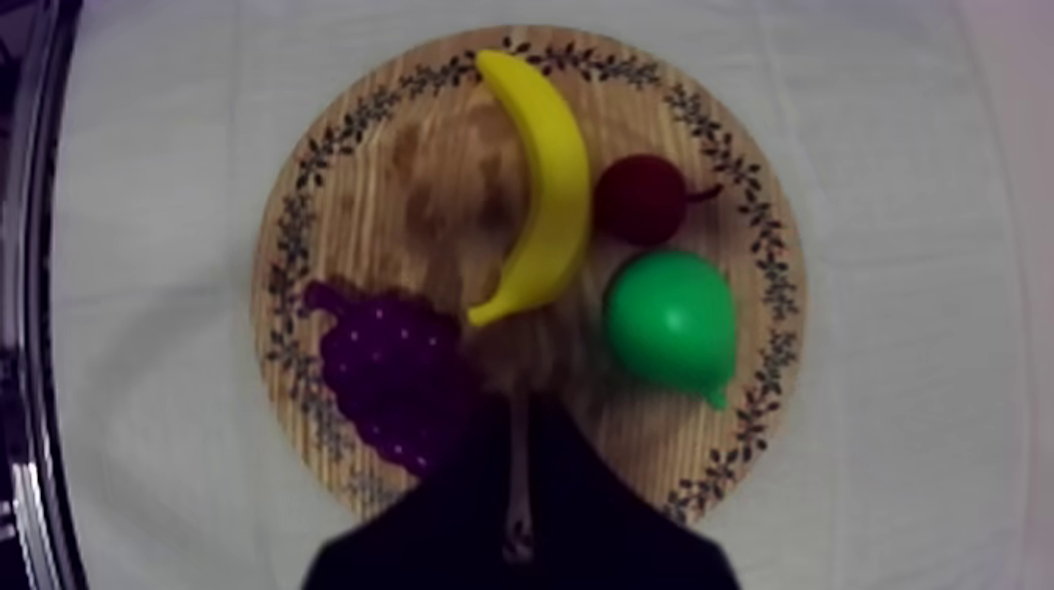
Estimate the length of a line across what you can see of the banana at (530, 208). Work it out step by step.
Physical size ~ 12.5 cm
Opposite edges: (528, 309), (535, 70)
Size in pixels = sqrt((535 - 528)**2 + (309 - 70)**2) = 239 px
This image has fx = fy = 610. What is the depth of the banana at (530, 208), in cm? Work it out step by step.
Distance = focal length * physical size / size in pixels = 610 * 12.5 / 239 = 31.9 cm
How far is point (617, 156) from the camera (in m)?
0.332
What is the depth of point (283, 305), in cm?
30.4
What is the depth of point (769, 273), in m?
0.327
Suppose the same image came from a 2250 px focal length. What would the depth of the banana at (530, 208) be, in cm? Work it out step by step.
Distance = focal length * physical size / size in pixels = 2250 * 12.5 / 239 = 117.7 cm
